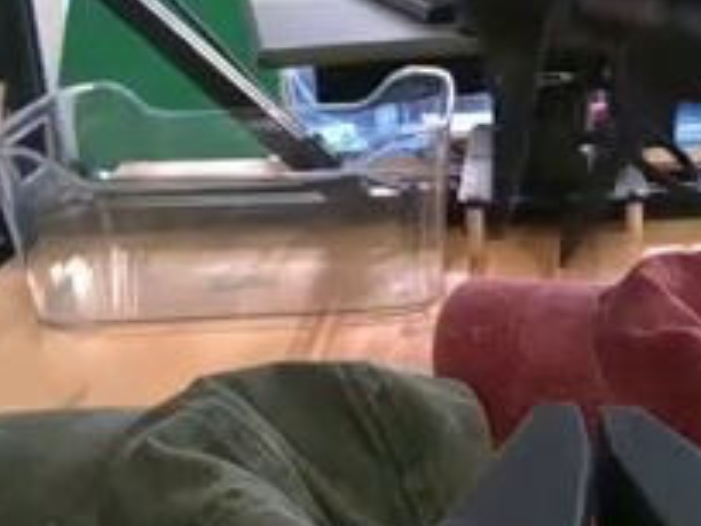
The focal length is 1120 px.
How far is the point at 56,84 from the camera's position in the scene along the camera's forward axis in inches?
31.34

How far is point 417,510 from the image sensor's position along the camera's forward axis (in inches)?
16.59

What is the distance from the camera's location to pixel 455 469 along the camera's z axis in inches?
16.73

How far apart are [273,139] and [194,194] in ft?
0.178

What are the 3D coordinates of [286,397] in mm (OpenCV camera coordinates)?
(-22, 50, 429)

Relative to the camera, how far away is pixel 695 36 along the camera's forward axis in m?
0.317

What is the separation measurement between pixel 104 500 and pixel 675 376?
0.217 m

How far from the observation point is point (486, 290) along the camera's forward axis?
0.505 meters

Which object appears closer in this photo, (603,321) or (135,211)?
(603,321)

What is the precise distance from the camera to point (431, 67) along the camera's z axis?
1.087 meters

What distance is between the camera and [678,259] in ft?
1.649

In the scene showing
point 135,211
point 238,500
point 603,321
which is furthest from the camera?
point 135,211

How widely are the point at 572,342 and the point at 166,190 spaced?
0.854 ft

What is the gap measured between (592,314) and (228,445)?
17.1 cm

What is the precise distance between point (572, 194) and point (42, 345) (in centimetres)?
34.5

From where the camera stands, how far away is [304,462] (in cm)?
41.6

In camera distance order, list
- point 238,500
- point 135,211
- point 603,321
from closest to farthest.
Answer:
point 238,500 < point 603,321 < point 135,211

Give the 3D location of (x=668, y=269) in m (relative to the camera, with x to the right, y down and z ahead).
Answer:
(0.145, 0.003, 0.493)

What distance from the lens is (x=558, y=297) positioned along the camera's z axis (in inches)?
19.23

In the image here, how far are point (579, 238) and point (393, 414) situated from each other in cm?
32.8

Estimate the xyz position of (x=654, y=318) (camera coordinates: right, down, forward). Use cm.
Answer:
(12.8, 2.3, 45.4)

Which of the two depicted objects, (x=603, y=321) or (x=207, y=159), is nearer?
(x=603, y=321)

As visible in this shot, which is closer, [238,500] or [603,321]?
[238,500]
